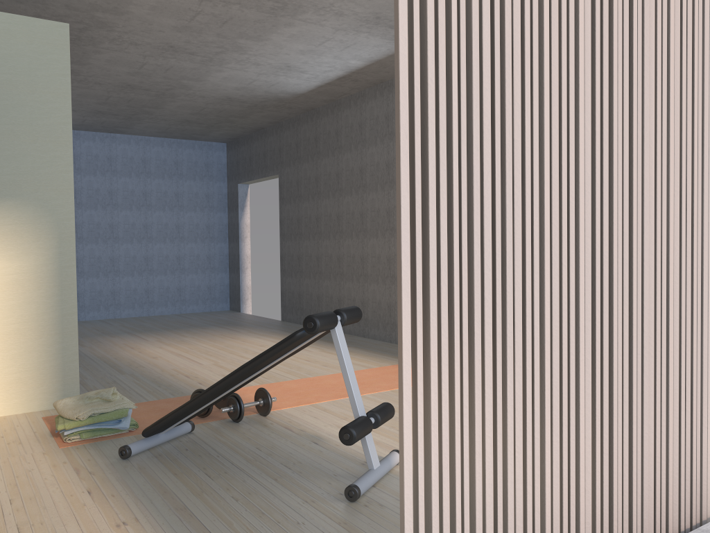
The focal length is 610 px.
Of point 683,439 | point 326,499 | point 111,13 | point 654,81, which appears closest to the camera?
point 654,81

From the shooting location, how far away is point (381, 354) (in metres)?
5.84

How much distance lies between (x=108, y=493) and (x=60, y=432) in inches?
34.5

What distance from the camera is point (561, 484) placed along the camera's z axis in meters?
1.39

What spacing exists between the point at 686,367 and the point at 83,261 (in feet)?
28.9

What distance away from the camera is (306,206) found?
797 cm

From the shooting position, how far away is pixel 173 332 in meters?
7.65

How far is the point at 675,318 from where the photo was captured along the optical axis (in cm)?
162

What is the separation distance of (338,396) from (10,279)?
88.2 inches

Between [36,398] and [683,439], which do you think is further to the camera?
[36,398]

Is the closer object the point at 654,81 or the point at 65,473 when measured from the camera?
the point at 654,81

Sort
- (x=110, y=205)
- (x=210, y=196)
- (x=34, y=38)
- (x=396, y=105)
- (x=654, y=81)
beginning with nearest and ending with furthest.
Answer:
(x=396, y=105) → (x=654, y=81) → (x=34, y=38) → (x=110, y=205) → (x=210, y=196)

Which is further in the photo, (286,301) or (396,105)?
(286,301)

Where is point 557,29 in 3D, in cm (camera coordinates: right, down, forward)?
(44, -51, 133)

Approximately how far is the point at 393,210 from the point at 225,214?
4533 millimetres

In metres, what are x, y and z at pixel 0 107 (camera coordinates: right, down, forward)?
(-2.20, -0.99, 3.82)

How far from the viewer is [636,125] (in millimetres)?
1502

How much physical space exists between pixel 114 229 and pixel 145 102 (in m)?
2.65

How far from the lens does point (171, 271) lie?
970 cm

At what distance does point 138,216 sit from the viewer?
9404mm

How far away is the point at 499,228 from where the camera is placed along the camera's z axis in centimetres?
125

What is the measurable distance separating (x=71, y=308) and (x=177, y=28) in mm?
2333

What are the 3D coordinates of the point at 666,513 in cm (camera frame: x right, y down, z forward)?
(83, 65, 163)
